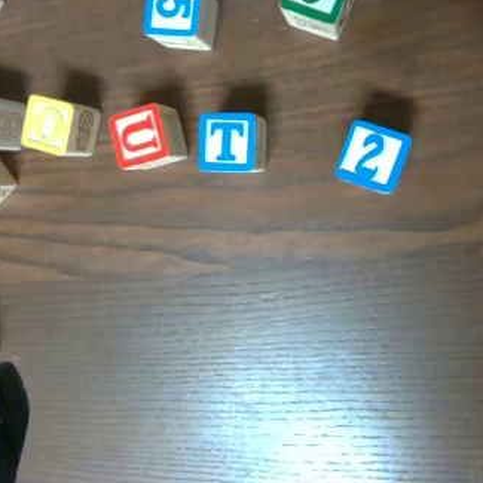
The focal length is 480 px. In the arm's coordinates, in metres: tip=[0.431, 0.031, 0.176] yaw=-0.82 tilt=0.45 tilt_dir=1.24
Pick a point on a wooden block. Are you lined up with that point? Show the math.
Wooden block: pixel (147, 138)
Going straight down, the gripper lands at: (327, 264)
Offset right in the image: about -0.094 m
Offset up in the image: about 0.069 m
Image right, in the arm's axes = (cos(yaw), sin(yaw)) = (cos(-0.82), sin(-0.82)) = (0.682, -0.731)
Image up, in the arm's axes = (-sin(yaw), cos(yaw)) = (0.731, 0.682)
Move = offset right * image right + offset up * image up = -0.094 * (0.682, -0.731) + 0.069 * (0.731, 0.682) = (-0.014, 0.116) m
Goal = tip + move = (0.431, 0.031) + (-0.014, 0.116) = (0.417, 0.147) m
Distance to move = sqrt((-0.014)^2 + 0.116^2) = 0.117 m
Lined up (within 0.02 m)? 0.117 >= 0.02, so no
